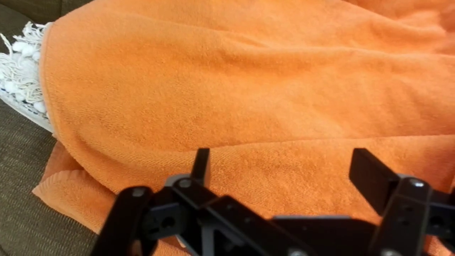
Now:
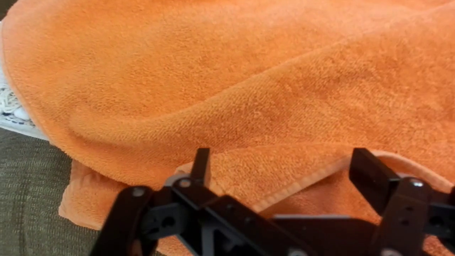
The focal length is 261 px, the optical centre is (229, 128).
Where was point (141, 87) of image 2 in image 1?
[145, 123]
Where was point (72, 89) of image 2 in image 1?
[92, 107]
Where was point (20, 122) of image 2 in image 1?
[35, 112]
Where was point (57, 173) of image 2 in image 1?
[36, 153]
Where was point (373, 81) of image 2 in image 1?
[298, 174]
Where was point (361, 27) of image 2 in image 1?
[305, 133]
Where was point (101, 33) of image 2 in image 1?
[128, 71]
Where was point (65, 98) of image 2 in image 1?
[84, 111]
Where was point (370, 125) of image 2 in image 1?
[288, 201]
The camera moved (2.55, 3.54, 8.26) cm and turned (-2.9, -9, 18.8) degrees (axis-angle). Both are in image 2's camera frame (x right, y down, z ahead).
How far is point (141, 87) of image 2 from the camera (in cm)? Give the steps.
Same point in image 1: (145, 123)
Lens distortion: small
Corrected for the turn = (145, 123) rotated by (2.9, 9, -18.8) degrees = (188, 130)
Shift in x = 188 - 141 = 47 px
Pixels from centre = 188 - 229 = -41 px
Depth = (focal length * move right - pixels from centre * move ahead) / shift = (261 * 2.55 - (-41) * 8.26) / 47 = (665.55 - (-338.66)) / 47 = 1004.21 / 47 = 21.4 cm
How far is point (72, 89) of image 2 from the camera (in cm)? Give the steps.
Same point in image 1: (92, 107)
Lens distortion: small
Corrected for the turn = (92, 107) rotated by (2.9, 9, -18.8) degrees = (138, 132)
Shift in x = 138 - 72 = 66 px
Pixels from centre = 138 - 229 = -91 px
Depth = (focal length * move right - pixels from centre * move ahead) / shift = (261 * 2.55 - (-91) * 8.26) / 66 = (665.55 - (-751.66)) / 66 = 1417.21 / 66 = 21.5 cm
